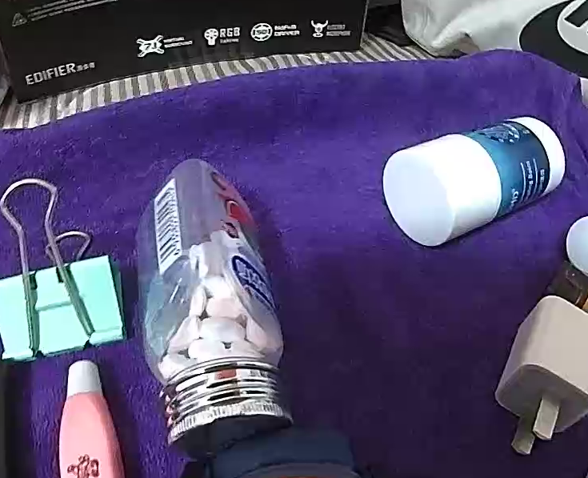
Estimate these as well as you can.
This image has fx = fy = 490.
[request] Give me the difference in range between the spot at x=516, y=3 and the pink tube at x=92, y=470, the first being farther. Tell me briefly.
[reply] Just about 139 mm.
[request] Tell me how far it is between the mint binder clip at x=58, y=310 and the pink tube at x=92, y=470. Tell me briefly.
[reply] Looks like 52 mm.
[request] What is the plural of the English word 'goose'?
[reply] Geese
[request] From the camera's point of view, is the mint binder clip at x=58, y=310 or the purple towel at x=374, y=278 farther away? Tell me briefly.
[reply] It's the purple towel.
[request] What's the z-distance of the spot at x=432, y=46 from the camera? Tell me briefly.
[reply] I'd estimate 294 mm.
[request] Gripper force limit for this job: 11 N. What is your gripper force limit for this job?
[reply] 11 N
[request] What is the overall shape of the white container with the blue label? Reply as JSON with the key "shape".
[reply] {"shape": "cylinder"}
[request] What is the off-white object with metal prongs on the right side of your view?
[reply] A plug or power adapter
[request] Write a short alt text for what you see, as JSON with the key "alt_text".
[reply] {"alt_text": "Small household items, including a clear bottle of pale sweets or tablets and a binder clip, lying on a purple towel."}
